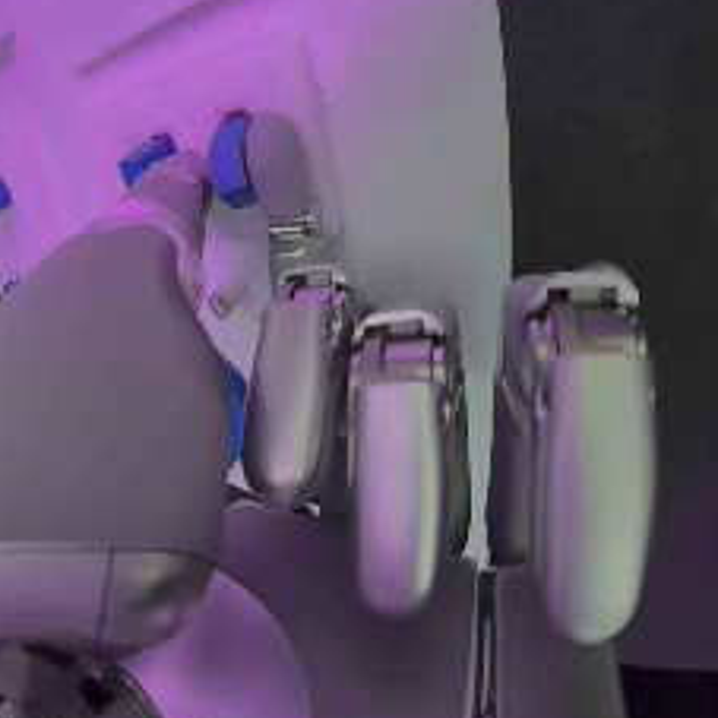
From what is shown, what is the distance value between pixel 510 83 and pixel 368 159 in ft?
0.15

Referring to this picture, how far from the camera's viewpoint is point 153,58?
0.12 metres

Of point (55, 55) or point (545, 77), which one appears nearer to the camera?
point (545, 77)

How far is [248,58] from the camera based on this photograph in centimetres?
10.7

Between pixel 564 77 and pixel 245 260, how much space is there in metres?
0.12

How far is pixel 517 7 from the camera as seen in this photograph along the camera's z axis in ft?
0.29

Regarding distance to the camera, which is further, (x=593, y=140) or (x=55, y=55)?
(x=55, y=55)

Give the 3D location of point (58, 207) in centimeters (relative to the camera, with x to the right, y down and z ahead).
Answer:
(-16.2, -6.3, 18.7)

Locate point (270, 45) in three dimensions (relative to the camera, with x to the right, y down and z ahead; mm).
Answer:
(-22, -70, 104)

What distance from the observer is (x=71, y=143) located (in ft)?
0.52

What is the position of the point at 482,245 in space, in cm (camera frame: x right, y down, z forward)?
(3.8, -2.6, 12.6)

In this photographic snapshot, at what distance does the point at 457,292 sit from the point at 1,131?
0.25 meters

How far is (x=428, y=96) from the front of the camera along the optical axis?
106 mm

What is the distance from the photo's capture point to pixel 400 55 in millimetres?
102

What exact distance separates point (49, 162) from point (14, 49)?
53 mm

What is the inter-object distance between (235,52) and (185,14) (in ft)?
0.08

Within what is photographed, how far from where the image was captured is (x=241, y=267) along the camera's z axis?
163 mm

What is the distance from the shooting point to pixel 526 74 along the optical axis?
0.319 feet

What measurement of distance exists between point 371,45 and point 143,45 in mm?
84

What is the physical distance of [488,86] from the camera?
101 mm
